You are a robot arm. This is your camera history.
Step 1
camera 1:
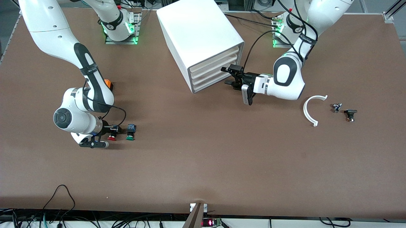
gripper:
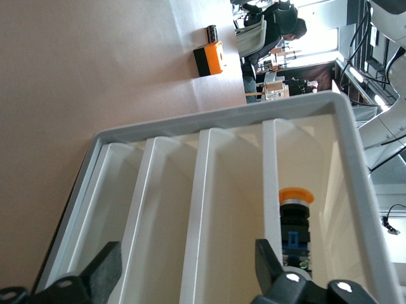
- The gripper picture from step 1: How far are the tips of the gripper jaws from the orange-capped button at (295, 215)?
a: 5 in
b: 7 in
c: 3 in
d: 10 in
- a
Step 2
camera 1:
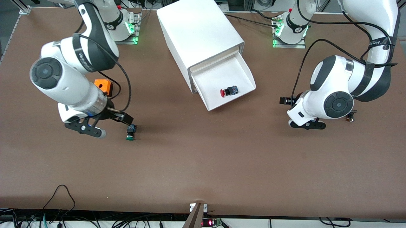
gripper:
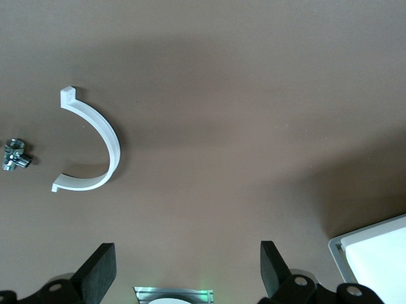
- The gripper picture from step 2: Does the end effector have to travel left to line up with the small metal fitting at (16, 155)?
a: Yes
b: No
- a
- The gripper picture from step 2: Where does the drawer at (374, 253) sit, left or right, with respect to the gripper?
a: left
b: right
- b
